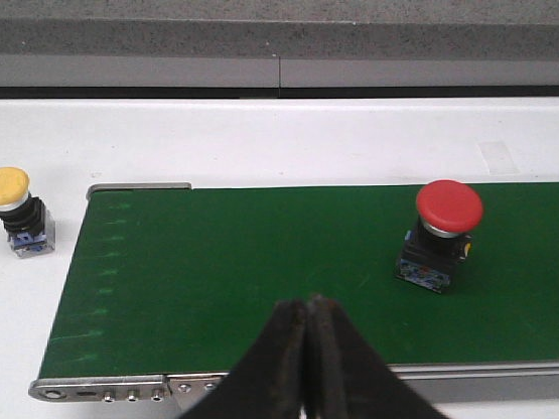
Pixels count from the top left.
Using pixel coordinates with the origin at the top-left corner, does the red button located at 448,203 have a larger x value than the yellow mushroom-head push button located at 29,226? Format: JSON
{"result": "yes"}
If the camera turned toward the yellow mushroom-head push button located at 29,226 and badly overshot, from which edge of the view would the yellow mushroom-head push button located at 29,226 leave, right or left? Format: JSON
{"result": "right"}
